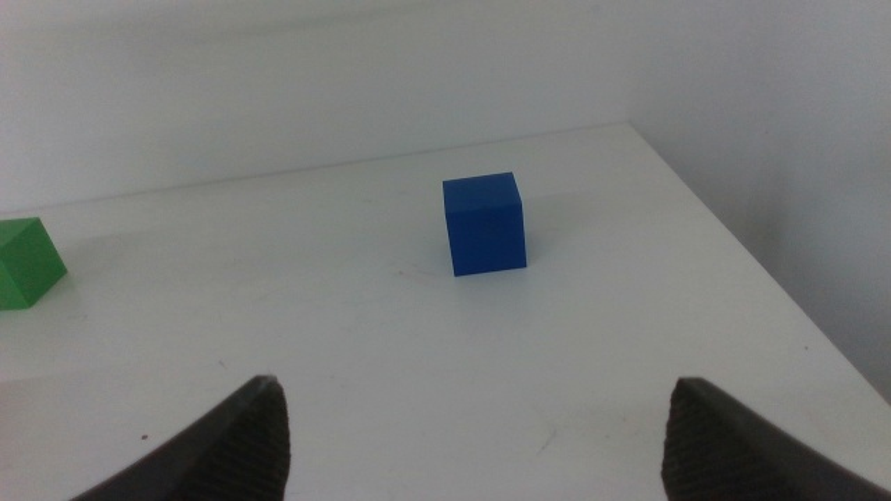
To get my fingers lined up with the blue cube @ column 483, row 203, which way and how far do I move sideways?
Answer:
Roughly 17 mm right for the blue cube @ column 483, row 203.
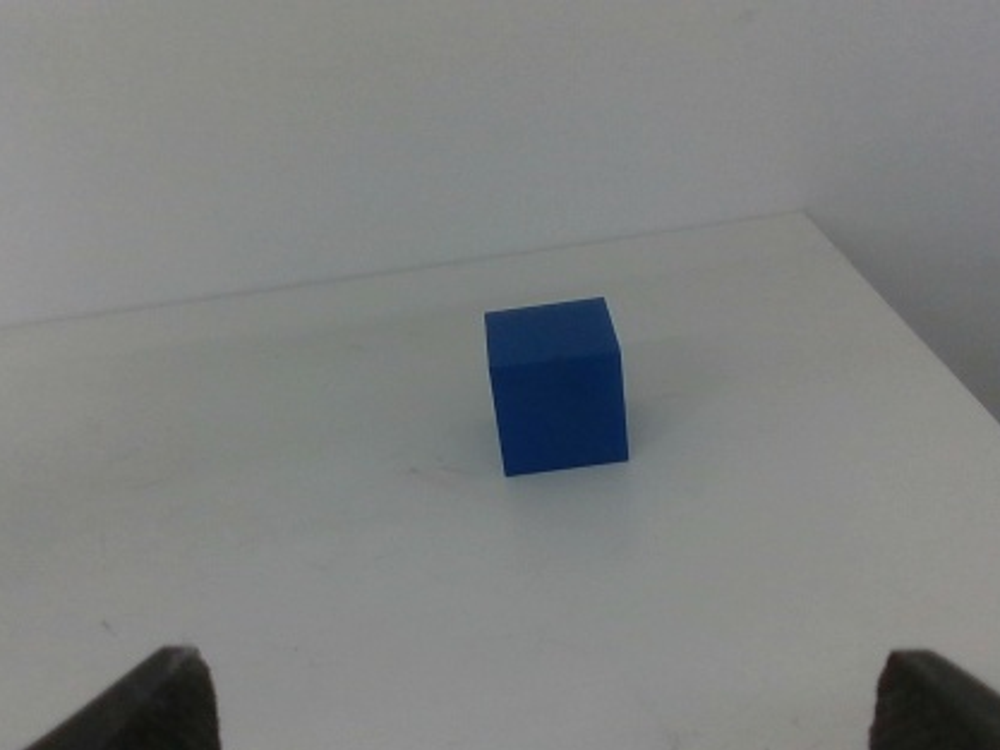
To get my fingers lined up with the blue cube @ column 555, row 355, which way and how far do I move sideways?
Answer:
Roughly 17 mm right for the blue cube @ column 555, row 355.
